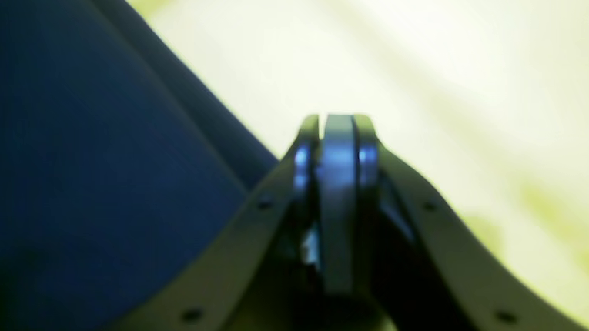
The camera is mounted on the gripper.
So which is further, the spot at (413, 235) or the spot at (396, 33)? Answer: The spot at (396, 33)
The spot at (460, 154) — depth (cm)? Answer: 15.2 centimetres
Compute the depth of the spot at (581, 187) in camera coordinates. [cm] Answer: 14.1 centimetres
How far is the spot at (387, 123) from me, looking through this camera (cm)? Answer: 15.9 centimetres
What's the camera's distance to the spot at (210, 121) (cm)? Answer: 16.5 centimetres
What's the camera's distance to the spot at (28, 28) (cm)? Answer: 17.7 centimetres
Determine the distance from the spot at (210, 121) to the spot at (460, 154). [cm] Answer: 9.5 centimetres
